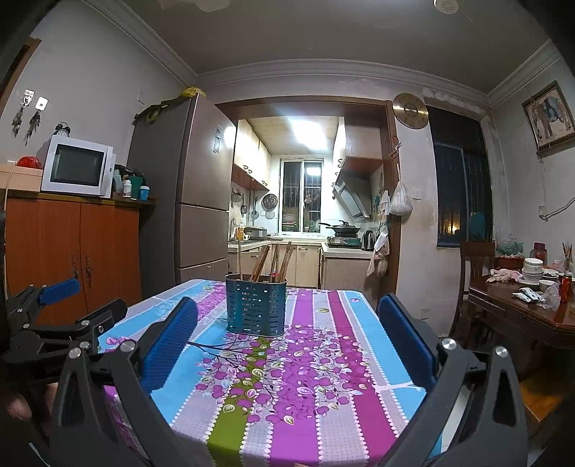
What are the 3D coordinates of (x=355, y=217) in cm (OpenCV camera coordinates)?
(92.0, -27.3, 294.5)

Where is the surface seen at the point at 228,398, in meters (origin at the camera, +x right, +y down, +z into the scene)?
(-0.095, 0.252, 0.268)

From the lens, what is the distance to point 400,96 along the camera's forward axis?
1457 mm

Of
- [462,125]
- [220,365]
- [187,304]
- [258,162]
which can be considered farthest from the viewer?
[258,162]

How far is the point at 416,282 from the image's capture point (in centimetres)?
152.9

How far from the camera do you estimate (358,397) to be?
10.78 inches

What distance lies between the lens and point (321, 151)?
356.5 centimetres

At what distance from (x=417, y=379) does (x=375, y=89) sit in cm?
212.1

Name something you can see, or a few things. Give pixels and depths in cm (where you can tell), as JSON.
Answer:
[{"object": "dark wooden side table", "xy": [521, 316]}, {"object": "chopsticks", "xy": [275, 262]}, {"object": "chair", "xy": [474, 273], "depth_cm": 139.8}]

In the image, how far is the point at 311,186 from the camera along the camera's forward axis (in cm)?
392.7

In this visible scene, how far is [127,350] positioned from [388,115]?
2019 millimetres

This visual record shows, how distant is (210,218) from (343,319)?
1.06 meters

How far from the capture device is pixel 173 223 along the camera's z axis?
3.542 ft

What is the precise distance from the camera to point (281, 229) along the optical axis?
3.98m

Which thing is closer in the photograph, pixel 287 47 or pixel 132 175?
pixel 132 175

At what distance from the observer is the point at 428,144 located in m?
1.48

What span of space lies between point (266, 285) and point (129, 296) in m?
0.96

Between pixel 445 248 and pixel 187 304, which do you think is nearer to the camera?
pixel 187 304
